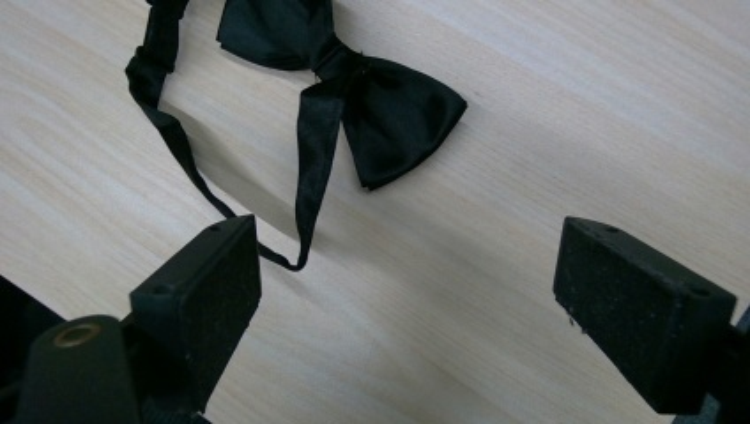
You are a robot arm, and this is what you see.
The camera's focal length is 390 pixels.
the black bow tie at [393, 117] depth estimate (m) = 0.153
